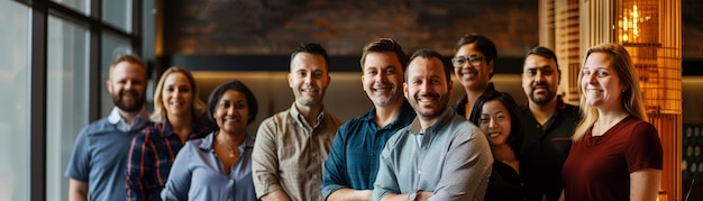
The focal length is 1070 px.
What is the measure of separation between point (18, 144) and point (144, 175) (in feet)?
2.89

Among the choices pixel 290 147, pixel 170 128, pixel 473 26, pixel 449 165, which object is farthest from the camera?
pixel 473 26

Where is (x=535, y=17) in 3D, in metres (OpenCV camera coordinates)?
(1.54, -0.70, 9.00)

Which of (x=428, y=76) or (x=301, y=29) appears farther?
(x=301, y=29)

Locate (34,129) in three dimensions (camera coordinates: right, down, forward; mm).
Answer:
(-1826, 168, 6164)

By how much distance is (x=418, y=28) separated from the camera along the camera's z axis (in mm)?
9000

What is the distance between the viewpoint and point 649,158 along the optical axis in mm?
3600

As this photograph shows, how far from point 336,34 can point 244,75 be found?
85cm

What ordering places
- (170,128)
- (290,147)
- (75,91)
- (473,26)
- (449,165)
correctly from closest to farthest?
(449,165), (290,147), (170,128), (75,91), (473,26)

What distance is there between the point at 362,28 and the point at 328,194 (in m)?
5.00

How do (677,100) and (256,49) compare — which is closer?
(677,100)

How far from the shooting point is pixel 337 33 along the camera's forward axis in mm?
9000

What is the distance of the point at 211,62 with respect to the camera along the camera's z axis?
8.88 m

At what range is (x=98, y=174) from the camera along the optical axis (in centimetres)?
570

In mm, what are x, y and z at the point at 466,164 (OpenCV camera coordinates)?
(373, 207, 3467)

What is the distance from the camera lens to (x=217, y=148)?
16.3ft

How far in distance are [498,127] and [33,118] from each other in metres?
3.27

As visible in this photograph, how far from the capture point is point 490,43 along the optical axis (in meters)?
4.77

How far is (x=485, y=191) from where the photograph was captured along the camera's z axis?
3615mm

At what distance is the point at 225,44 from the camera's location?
9.10 metres

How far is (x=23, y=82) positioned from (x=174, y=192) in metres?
1.52

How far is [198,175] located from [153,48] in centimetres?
426

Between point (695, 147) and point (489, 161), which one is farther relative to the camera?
point (695, 147)
